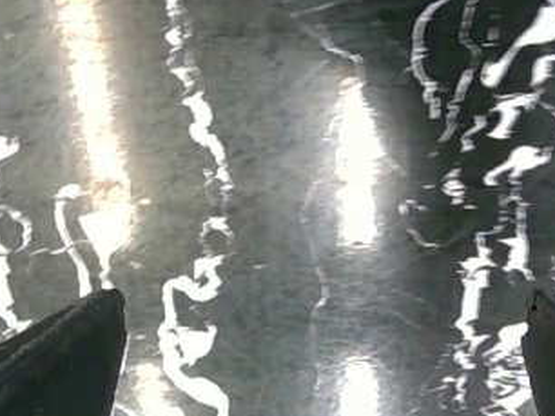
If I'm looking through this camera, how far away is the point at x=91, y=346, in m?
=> 0.135
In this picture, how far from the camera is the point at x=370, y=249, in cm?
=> 27.1
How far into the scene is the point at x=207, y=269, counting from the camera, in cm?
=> 28.3
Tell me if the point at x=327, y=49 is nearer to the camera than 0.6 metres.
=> yes
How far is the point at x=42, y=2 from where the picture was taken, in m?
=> 0.237
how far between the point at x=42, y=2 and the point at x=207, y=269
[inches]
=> 4.5
